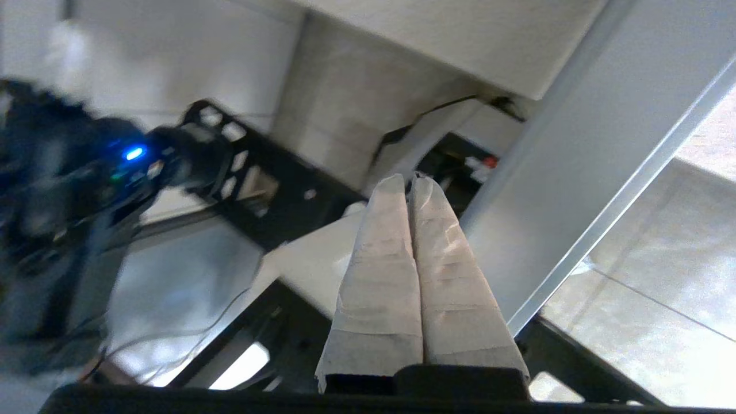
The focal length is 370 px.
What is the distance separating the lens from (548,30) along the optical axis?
0.324 m

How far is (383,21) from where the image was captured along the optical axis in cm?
37.9

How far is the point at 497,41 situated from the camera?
342mm

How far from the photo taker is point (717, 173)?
30.0 cm

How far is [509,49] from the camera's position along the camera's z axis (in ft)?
1.115

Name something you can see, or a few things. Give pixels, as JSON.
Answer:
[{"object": "silver door panel", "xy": [575, 172]}]

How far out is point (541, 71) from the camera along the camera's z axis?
0.333m
